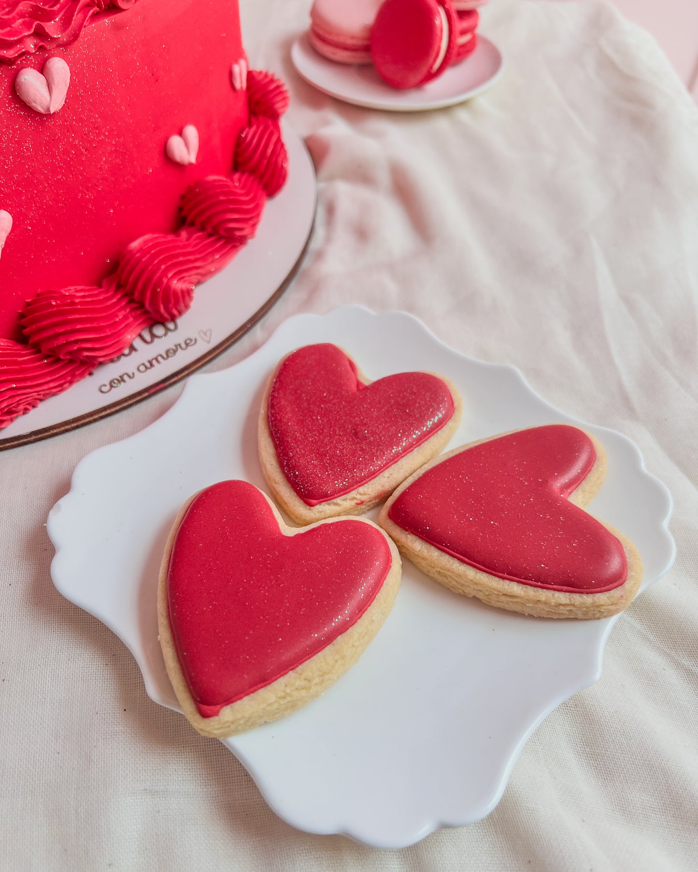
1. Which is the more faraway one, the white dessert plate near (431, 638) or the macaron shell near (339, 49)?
The macaron shell.
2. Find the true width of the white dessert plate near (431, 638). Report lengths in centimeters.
~14.8 cm.
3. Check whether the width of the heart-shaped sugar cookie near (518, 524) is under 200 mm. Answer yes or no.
Yes.
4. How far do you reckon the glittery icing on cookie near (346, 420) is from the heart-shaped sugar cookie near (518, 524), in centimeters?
~6.7 cm.
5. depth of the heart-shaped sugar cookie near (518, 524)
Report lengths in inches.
~12.4 in.
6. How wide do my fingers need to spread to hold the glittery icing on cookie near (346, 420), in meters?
~0.061 m.
